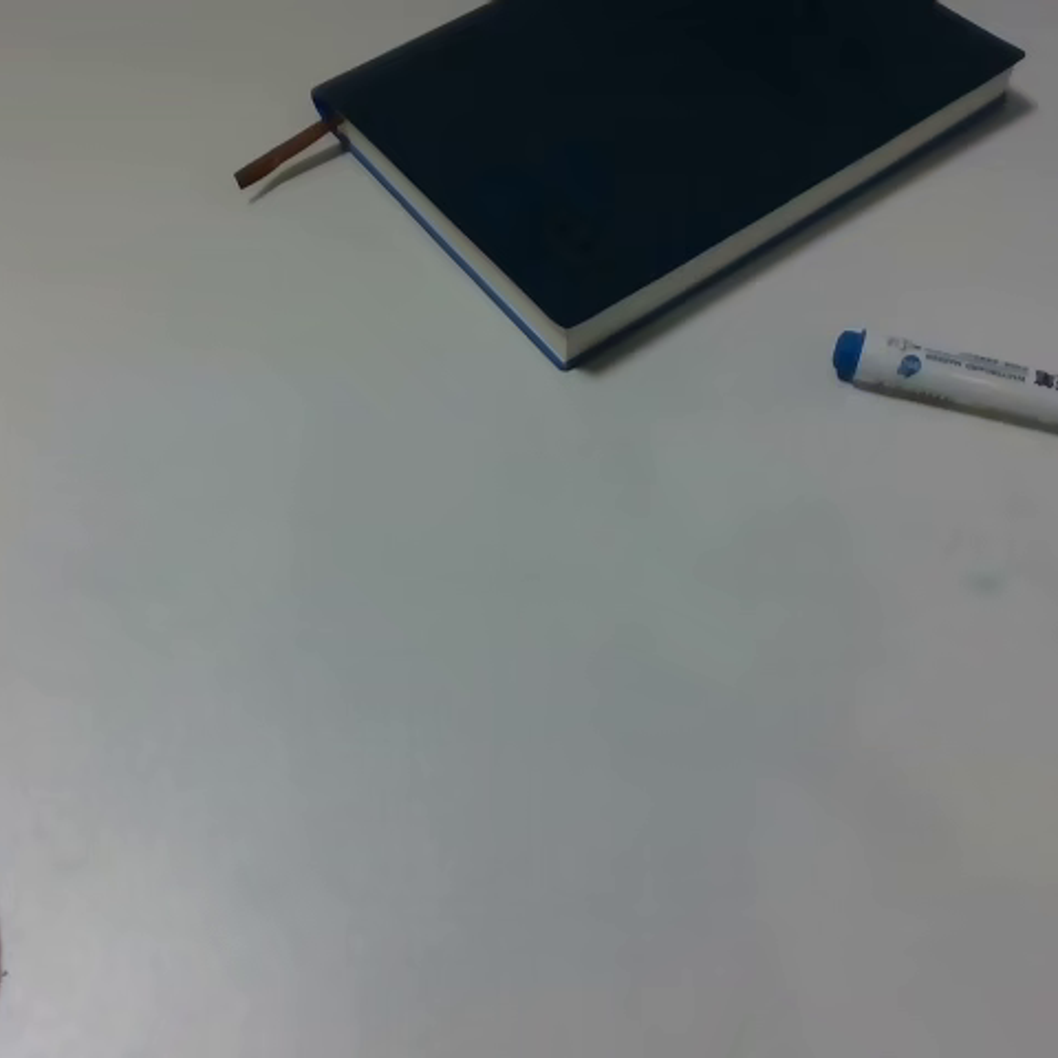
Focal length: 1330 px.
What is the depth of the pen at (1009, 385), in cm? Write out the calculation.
True span ≈ 1.7 cm
Edges: (1002, 417), (1015, 364)
Span in pixels = sqrt((1015 - 1002)^2 + (417 - 364)^2) = 55 px
Depth = focal length * true span / span in pixels = 1330 * 1.7 / 55 = 41.1 cm
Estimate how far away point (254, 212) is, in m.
0.492
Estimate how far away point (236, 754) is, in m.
0.375
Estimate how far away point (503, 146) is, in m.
0.477
